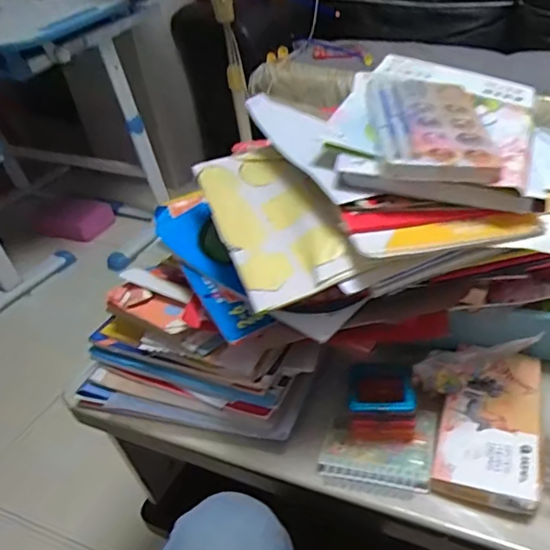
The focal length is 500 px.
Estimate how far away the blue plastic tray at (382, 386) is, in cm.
49.5
